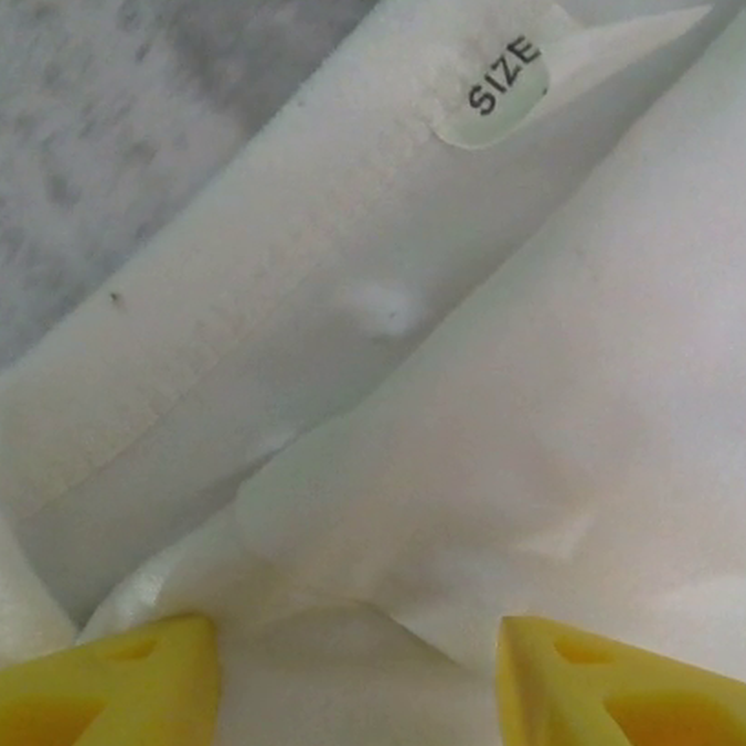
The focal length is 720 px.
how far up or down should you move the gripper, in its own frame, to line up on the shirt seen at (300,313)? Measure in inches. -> up 1.6 inches
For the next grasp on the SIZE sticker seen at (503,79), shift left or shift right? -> right
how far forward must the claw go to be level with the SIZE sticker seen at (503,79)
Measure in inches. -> about 1.3 inches
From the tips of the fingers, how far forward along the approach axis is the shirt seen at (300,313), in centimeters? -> about 1.7 centimeters
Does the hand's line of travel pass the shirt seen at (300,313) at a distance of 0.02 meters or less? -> no
